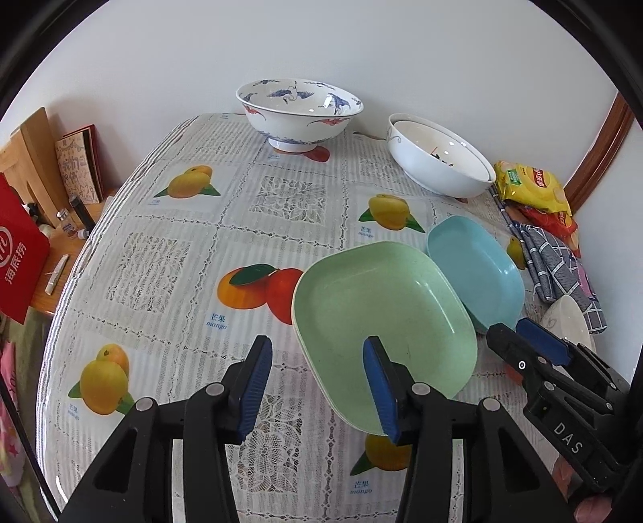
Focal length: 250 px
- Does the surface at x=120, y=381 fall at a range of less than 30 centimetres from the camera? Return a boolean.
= true
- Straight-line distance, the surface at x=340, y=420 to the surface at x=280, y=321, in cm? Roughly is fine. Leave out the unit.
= 9
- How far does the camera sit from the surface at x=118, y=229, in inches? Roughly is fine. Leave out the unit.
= 8
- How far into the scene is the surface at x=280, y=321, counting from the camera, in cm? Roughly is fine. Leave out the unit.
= 20
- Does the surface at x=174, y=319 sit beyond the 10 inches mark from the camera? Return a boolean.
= false
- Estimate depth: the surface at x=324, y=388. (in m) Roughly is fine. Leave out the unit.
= 0.14
